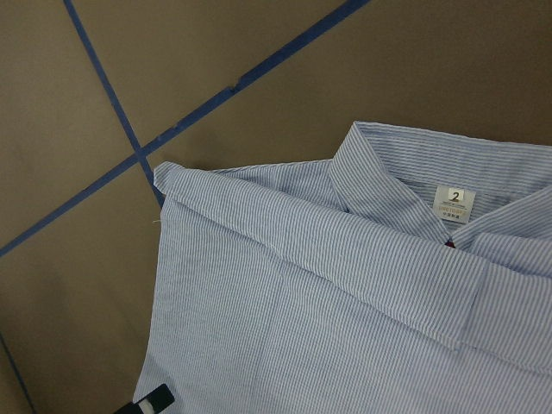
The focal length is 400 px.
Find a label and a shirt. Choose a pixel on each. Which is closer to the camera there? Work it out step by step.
Label: pixel (453, 203), depth ≈ 28.5 cm
Shirt: pixel (313, 292), depth ≈ 34.1 cm
Depths: 28.5 < 34.1
Closer to the camera: label
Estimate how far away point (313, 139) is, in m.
0.32
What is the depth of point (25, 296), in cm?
53.4
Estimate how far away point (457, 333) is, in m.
0.28
